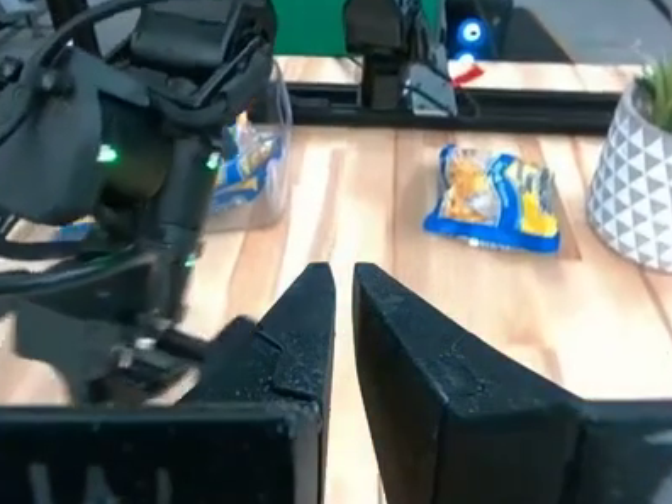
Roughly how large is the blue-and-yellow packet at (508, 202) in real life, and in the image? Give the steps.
True size ~ 9.8 cm
Edge pixels: (439, 191), (552, 209)
Size in pixels = sqrt((552 - 439)**2 + (209 - 191)**2) = 114 px
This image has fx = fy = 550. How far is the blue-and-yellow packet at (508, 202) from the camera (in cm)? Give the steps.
Depth = focal length * true size / size in pixels = 550 * 9.8 / 114 = 47.3 cm
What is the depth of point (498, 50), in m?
1.967
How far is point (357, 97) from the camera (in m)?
0.685
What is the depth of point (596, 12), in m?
3.096
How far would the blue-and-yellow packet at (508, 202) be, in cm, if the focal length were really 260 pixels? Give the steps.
Depth = focal length * true size / size in pixels = 260 * 9.8 / 114 = 22.4 cm
